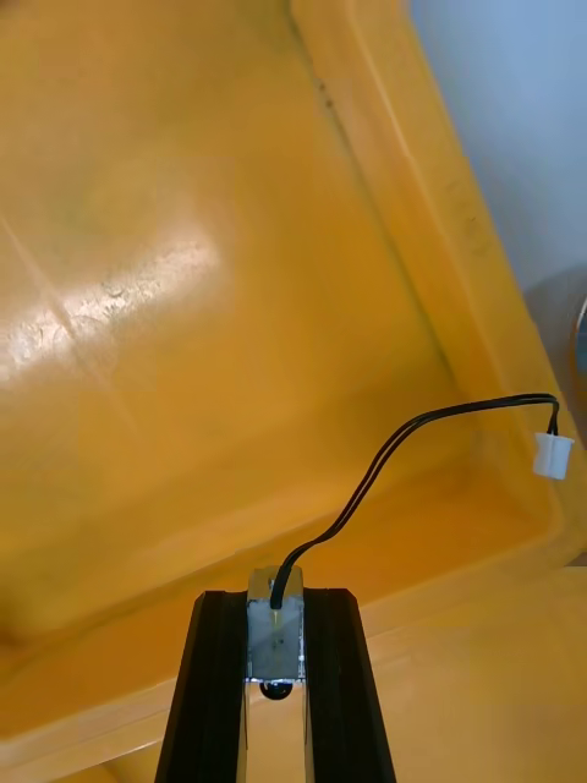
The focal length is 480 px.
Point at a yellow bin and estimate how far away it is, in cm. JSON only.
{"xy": [213, 282], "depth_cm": 22.0}
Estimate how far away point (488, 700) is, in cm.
28.0
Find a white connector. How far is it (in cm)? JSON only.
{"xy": [553, 455], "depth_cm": 16.4}
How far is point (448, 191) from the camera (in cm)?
14.4
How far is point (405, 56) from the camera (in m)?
0.134
